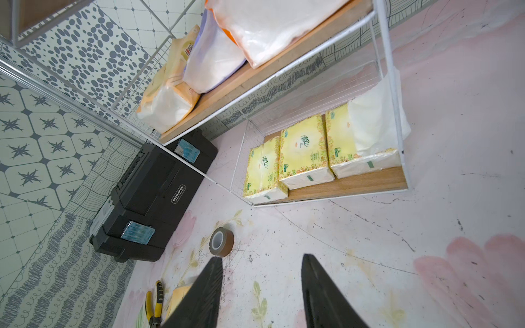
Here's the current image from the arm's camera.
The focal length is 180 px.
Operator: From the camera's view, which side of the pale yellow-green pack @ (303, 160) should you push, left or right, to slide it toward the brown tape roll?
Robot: right
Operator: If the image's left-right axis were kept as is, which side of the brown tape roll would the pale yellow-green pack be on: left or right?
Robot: right
